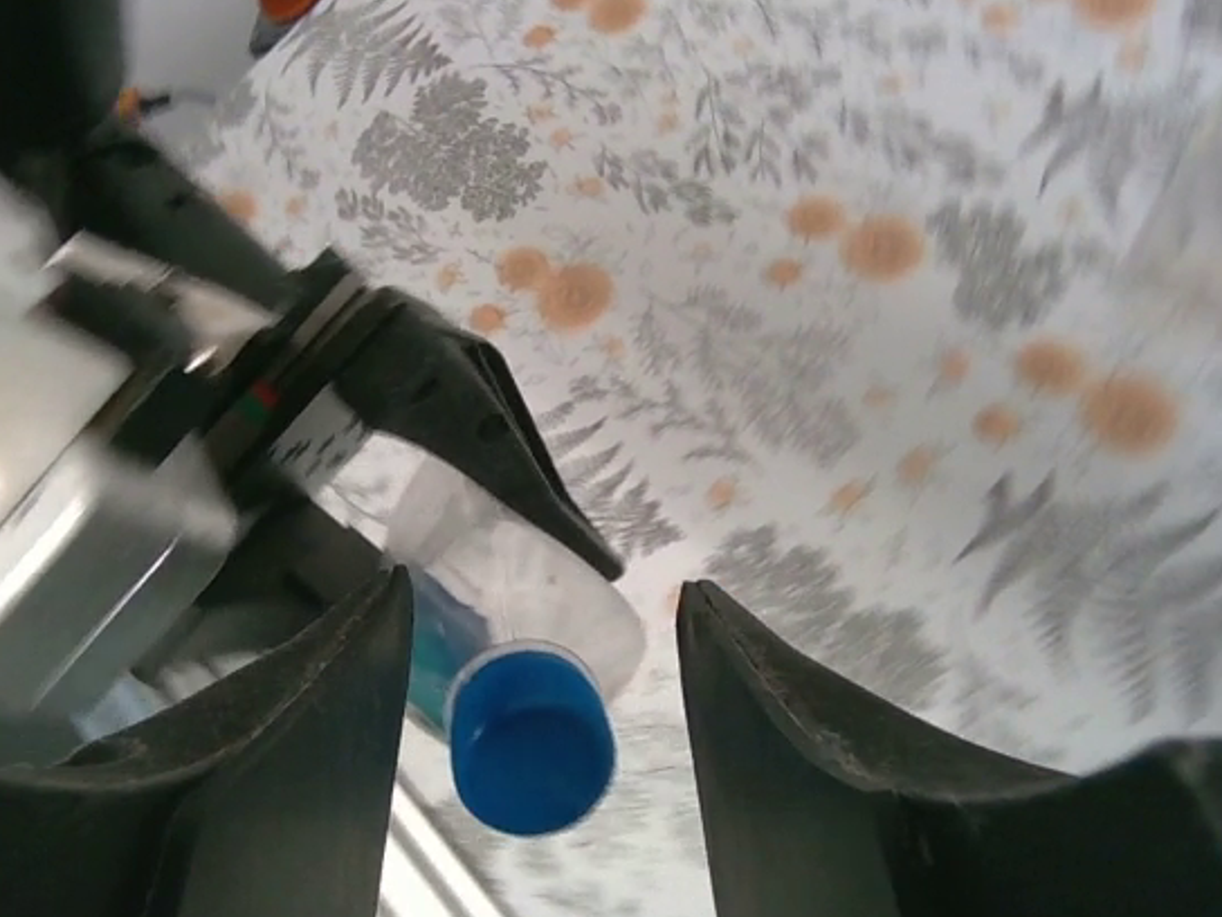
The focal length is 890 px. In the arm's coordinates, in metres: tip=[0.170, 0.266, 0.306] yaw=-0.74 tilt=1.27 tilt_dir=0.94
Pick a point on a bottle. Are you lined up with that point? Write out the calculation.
Bottle: at (522, 641)
Going straight down, the gripper lands at: (619, 647)
Offset right in the picture ≈ -0.016 m
Offset up in the picture ≈ -0.001 m
Picture right, in the arm's axes = (cos(yaw), sin(yaw)) = (cos(-0.74), sin(-0.74)) = (0.738, -0.674)
Picture up, in the arm's axes = (-sin(yaw), cos(yaw)) = (0.674, 0.738)
Move = offset right × picture right + offset up × picture up = -0.016 × (0.738, -0.674) + (-0.001) × (0.674, 0.738) = (-0.012, 0.010) m
Target = tip + move = (0.170, 0.266) + (-0.012, 0.010) = (0.158, 0.276) m
Distance to move = √((-0.012)² + 0.010²) = 0.016 m
Lined up (within 0.02 m)? 0.016 < 0.02, so yes
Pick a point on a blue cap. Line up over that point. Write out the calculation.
Blue cap: at (533, 742)
Going straight down, the gripper lands at: (619, 647)
Offset right in the picture ≈ -0.007 m
Offset up in the picture ≈ -0.023 m
Picture right, in the arm's axes = (cos(yaw), sin(yaw)) = (cos(-0.74), sin(-0.74)) = (0.738, -0.674)
Picture up, in the arm's axes = (-sin(yaw), cos(yaw)) = (0.674, 0.738)
Move = offset right × picture right + offset up × picture up = -0.007 × (0.738, -0.674) + (-0.023) × (0.674, 0.738) = (-0.021, -0.012) m
Target = tip + move = (0.170, 0.266) + (-0.021, -0.012) = (0.149, 0.254) m
Distance to move = √((-0.021)² + (-0.012)²) = 0.024 m
Lined up to begin with (within 0.02 m)? 0.024 ≥ 0.02, so no
